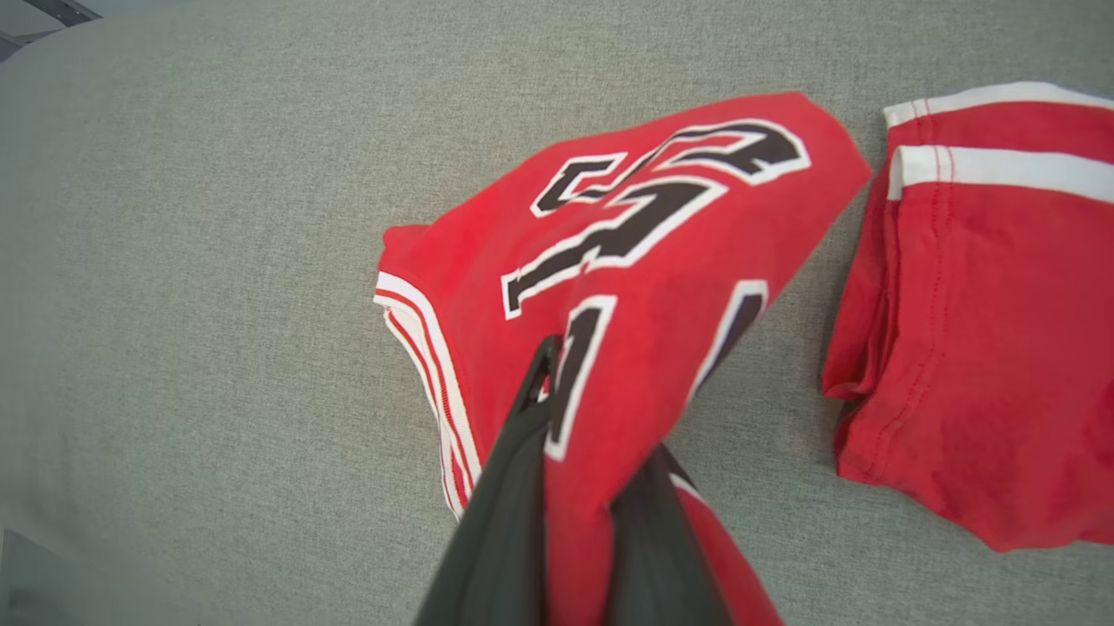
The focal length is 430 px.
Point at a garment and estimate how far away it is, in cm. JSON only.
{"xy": [969, 363], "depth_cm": 15.0}
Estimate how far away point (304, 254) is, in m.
0.262
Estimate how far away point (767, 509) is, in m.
0.199
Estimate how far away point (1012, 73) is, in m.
0.190
